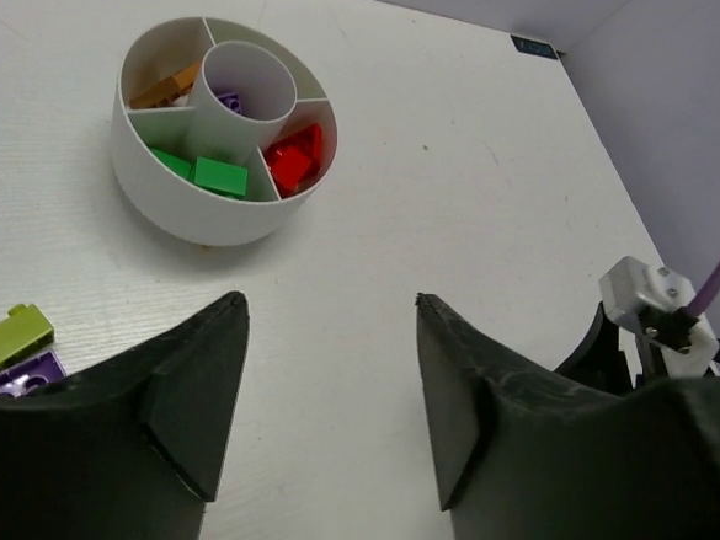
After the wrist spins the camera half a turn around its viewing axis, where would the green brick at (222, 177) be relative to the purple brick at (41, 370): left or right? left
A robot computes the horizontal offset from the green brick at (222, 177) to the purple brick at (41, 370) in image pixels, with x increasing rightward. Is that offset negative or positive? negative
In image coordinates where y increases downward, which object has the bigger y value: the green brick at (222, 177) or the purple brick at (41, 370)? the purple brick
